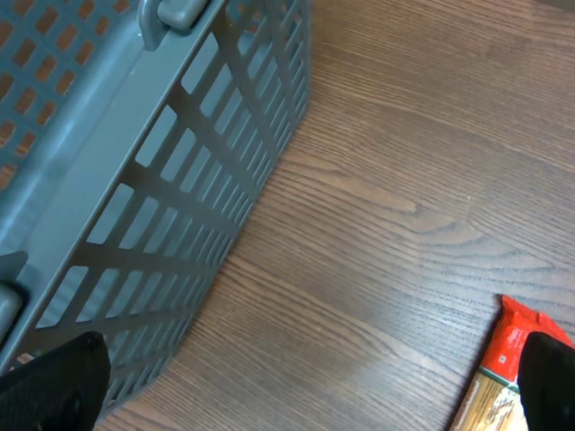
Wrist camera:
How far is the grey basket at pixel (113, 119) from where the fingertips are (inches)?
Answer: 4.2 inches
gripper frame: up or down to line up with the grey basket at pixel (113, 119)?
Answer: up
